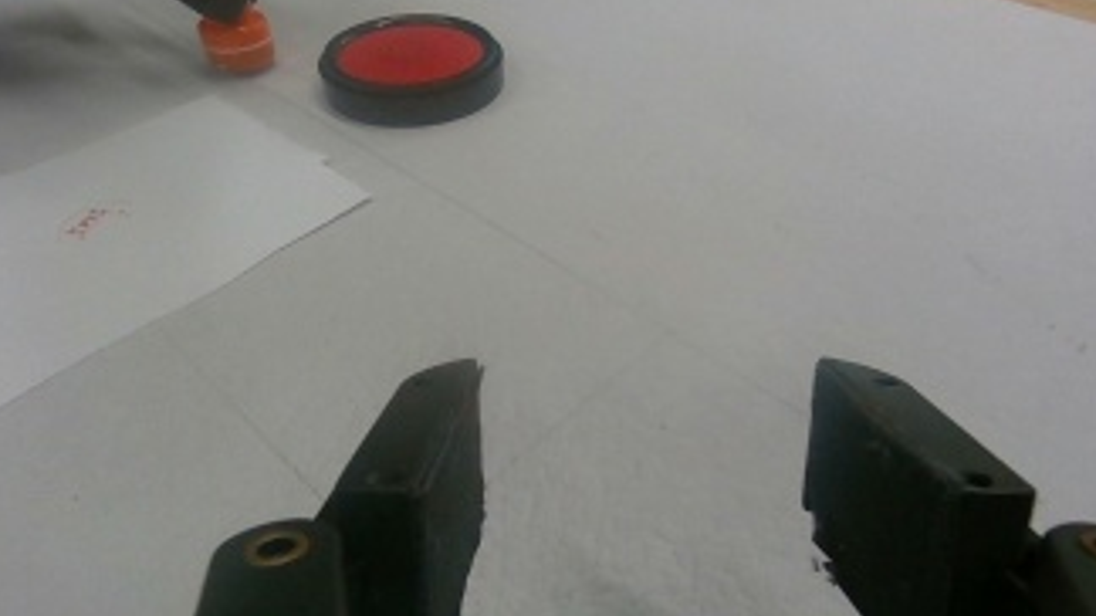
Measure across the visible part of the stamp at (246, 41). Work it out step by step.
Real size ≈ 2.5 cm
Edge pixels: (205, 51), (271, 36)
Size in the image = √((271 − 205)² + (51 − 36)²) = 68 px
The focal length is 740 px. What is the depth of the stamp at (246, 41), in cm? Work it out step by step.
Distance from the camera = focal length × real size ÷ size in the image = 740 × 2.5 ÷ 68 = 27.2 cm
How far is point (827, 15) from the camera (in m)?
0.335
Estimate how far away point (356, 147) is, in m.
0.254
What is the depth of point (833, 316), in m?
0.198
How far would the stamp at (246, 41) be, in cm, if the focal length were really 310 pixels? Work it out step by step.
Distance from the camera = focal length × real size ÷ size in the image = 310 × 2.5 ÷ 68 = 11.4 cm
